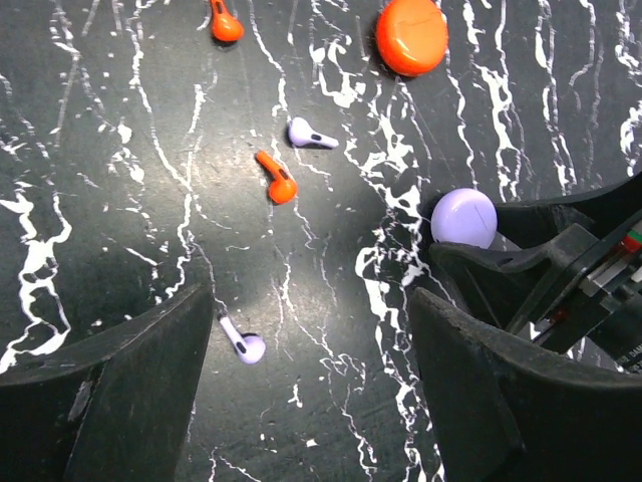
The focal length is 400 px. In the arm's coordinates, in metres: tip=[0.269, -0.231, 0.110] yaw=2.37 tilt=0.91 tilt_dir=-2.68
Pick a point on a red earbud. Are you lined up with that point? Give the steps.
Red earbud: at (278, 177)
Spot straight below the gripper: (250, 271)
Offset right in the image ≈ 0.013 m
Offset up in the image ≈ 0.055 m
Image right, in the arm's axes = (cos(yaw), sin(yaw)) = (cos(2.37), sin(2.37)) = (-0.717, 0.697)
Image up, in the arm's axes = (-sin(yaw), cos(yaw)) = (-0.697, -0.717)
Move = offset right * image right + offset up * image up = 0.013 * (-0.717, 0.697) + 0.055 * (-0.697, -0.717) = (-0.048, -0.030) m
Target = tip + move = (0.269, -0.231) + (-0.048, -0.030) = (0.221, -0.261) m
Length of the move = sqrt((-0.048)^2 + (-0.030)^2) = 0.057 m
Lined up (within 0.02 m)? 0.057 >= 0.02, so no
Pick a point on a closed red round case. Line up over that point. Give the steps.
Closed red round case: at (412, 35)
Spot straight below the gripper: (250, 271)
Offset right in the image ≈ 0.097 m
Offset up in the image ≈ 0.146 m
Image right, in the arm's axes = (cos(yaw), sin(yaw)) = (cos(2.37), sin(2.37)) = (-0.717, 0.697)
Image up, in the arm's axes = (-sin(yaw), cos(yaw)) = (-0.697, -0.717)
Move = offset right * image right + offset up * image up = 0.097 * (-0.717, 0.697) + 0.146 * (-0.697, -0.717) = (-0.171, -0.037) m
Target = tip + move = (0.269, -0.231) + (-0.171, -0.037) = (0.098, -0.268) m
Length of the move = sqrt((-0.171)^2 + (-0.037)^2) = 0.175 m
Already lined up (within 0.02 m)? 0.175 >= 0.02, so no
